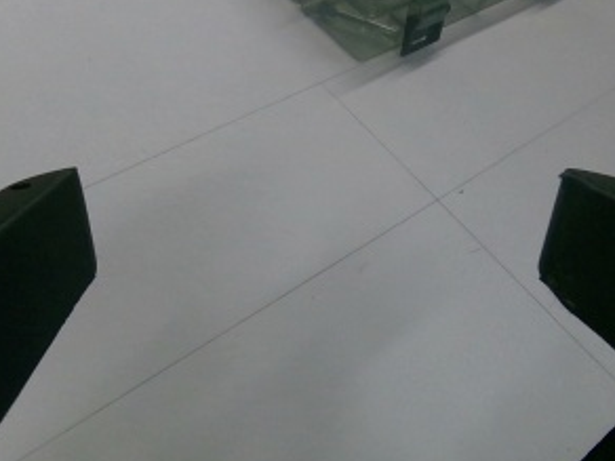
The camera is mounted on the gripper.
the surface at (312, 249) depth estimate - 0.20 meters
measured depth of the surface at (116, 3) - 0.27 meters
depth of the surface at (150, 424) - 0.16 meters
